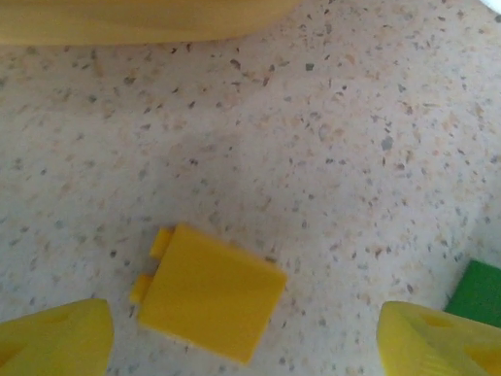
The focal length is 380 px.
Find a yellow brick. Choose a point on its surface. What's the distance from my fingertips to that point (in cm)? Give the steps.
Where the fingertips would meet: pixel (244, 320), depth ≈ 9.3 cm
Yellow brick: pixel (208, 304), depth ≈ 11.8 cm
Ahead = object depth - fingertip depth = 11.8 - 9.3 = 2.5 cm
Right of the fingertips ≈ -1.1 cm
Down from the fingertips ≈ 0.4 cm
Distance = sqrt(ahead^2 + right^2 + down^2) = sqrt(2.5^2 + (-1.1)^2 + 0.4^2) = 2.8 cm
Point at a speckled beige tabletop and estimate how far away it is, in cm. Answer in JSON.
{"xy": [347, 114], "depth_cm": 13.3}
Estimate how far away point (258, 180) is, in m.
0.131
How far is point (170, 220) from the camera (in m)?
0.129
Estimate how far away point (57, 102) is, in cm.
12.3
